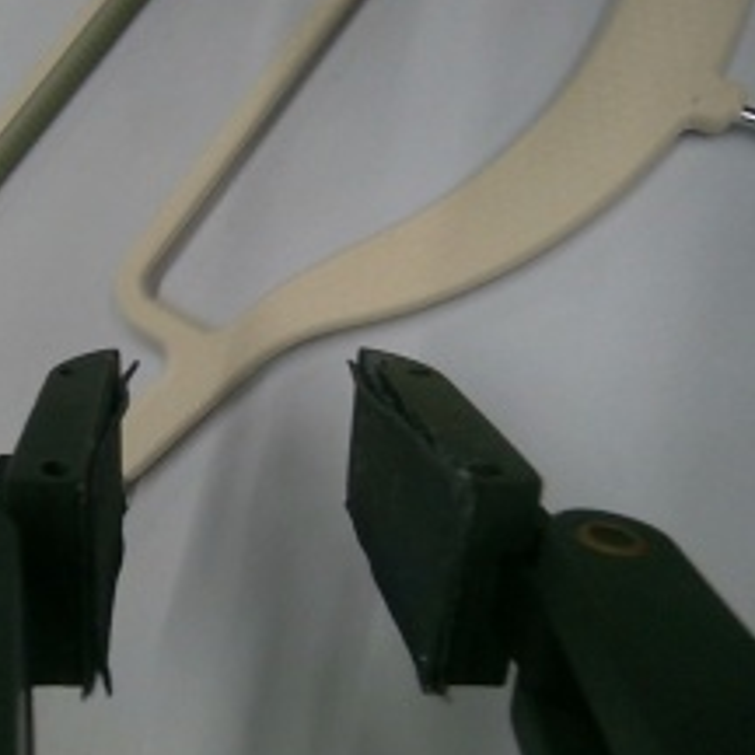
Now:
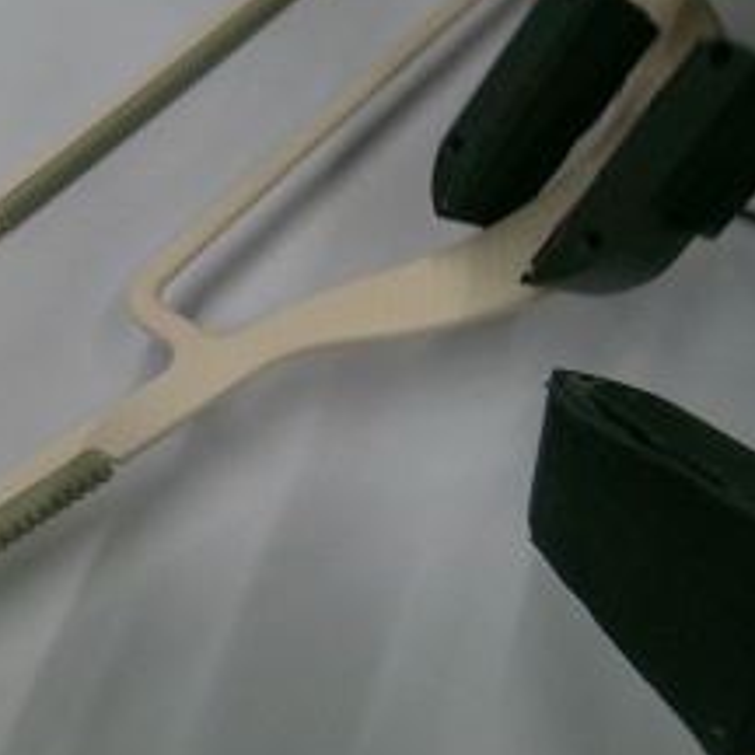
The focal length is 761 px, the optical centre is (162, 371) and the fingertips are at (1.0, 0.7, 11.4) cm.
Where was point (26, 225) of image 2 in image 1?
out of view
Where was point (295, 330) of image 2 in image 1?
[280, 318]
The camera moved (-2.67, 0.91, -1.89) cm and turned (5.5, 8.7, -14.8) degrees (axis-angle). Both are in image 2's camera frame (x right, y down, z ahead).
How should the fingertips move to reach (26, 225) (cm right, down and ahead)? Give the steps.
In image 1: out of view, so can't triangulate
Depth ≈ 18.1 cm
Right of the camera = (x - centre x) × depth / focal length = (26 - 162) × 18.1 / 761 = -3.2 cm
Down from the camera = (y - centre y) × depth / focal length = (225 - 371) × 18.1 / 761 = -3.5 cm
Offset = (right, down, depth) - fingertips = (-3.2, -3.5, 18.1) - (1.0, 0.7, 11.4) = (-4.2, -4.2, 6.7) cm
Between the fingers? no
